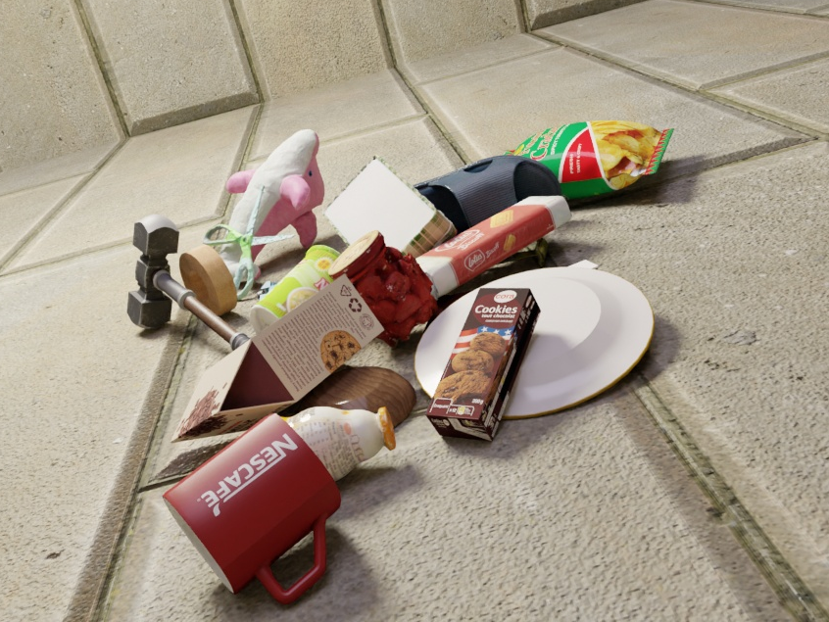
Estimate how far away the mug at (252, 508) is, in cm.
64.3
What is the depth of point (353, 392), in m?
0.822
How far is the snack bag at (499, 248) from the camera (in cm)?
105.2
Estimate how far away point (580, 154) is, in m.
1.223
